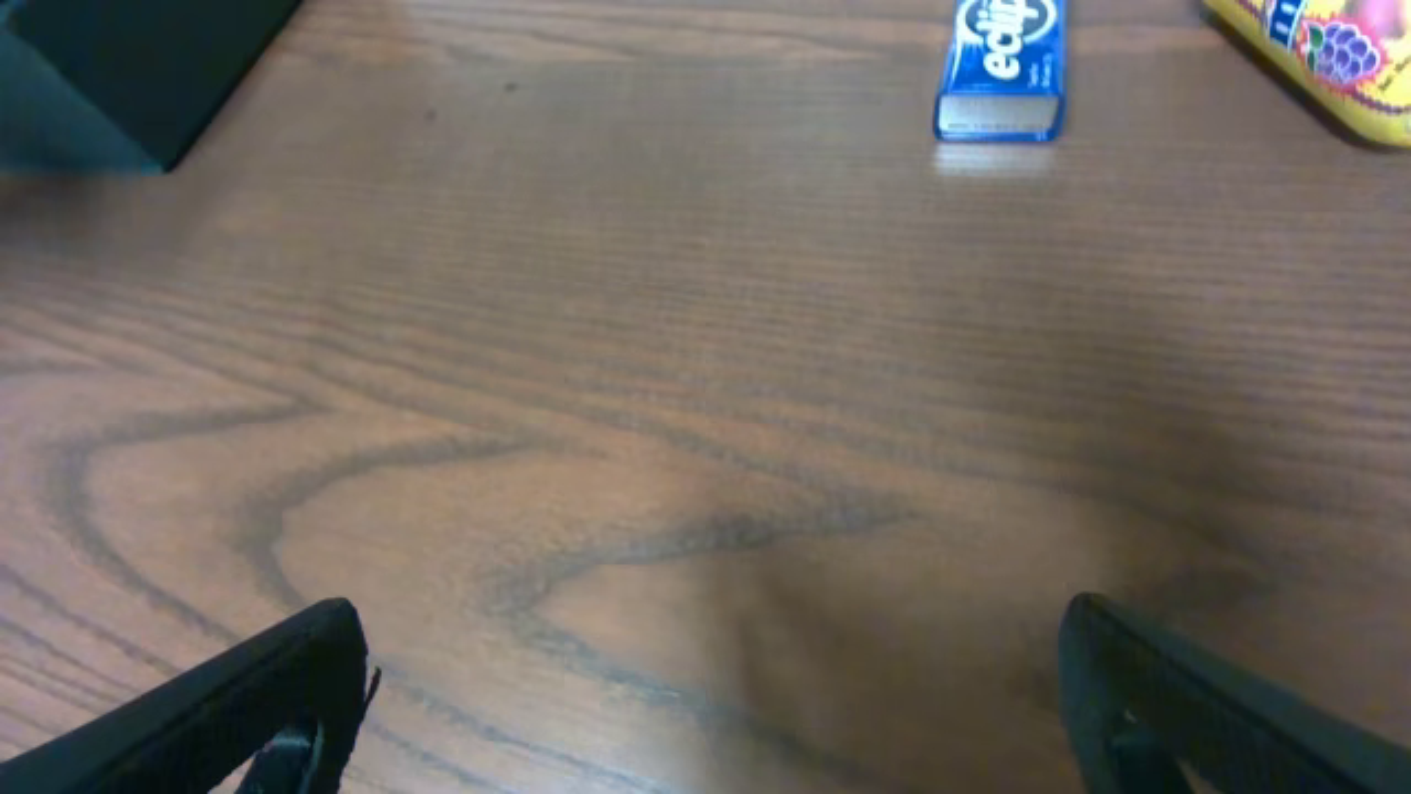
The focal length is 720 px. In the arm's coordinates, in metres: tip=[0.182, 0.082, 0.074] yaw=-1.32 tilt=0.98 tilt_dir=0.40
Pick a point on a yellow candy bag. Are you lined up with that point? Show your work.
Yellow candy bag: pixel (1334, 43)
Where the gripper would land, going straight down: (778, 728)
Gap right in the picture ≈ 0.170 m
Gap up in the picture ≈ 0.171 m
Picture right, in the arm's axes = (cos(yaw), sin(yaw)) = (cos(-1.32), sin(-1.32)) = (0.248, -0.969)
Picture up, in the arm's axes = (-sin(yaw), cos(yaw)) = (0.969, 0.248)
Move = gap right × picture right + gap up × picture up = 0.170 × (0.248, -0.969) + 0.171 × (0.969, 0.248) = (0.208, -0.122) m
Target = tip + move = (0.182, 0.082) + (0.208, -0.122) = (0.390, -0.040) m
Distance to move = √(0.208² + (-0.122)²) = 0.241 m
Lined up (within 0.02 m)? 0.241 ≥ 0.02, so no
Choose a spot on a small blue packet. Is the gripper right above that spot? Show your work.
Small blue packet: pixel (1002, 102)
Where the gripper would land, going straight down: (778, 728)
Gap right in the picture ≈ 0.083 m
Gap up in the picture ≈ 0.177 m
Picture right, in the arm's axes = (cos(yaw), sin(yaw)) = (cos(-1.32), sin(-1.32)) = (0.248, -0.969)
Picture up, in the arm's axes = (-sin(yaw), cos(yaw)) = (0.969, 0.248)
Move = gap right × picture right + gap up × picture up = 0.083 × (0.248, -0.969) + 0.177 × (0.969, 0.248) = (0.192, -0.037) m
Target = tip + move = (0.182, 0.082) + (0.192, -0.037) = (0.374, 0.045) m
Distance to move = √(0.192² + (-0.037)²) = 0.196 m
Lined up (within 0.02 m)? 0.196 ≥ 0.02, so no
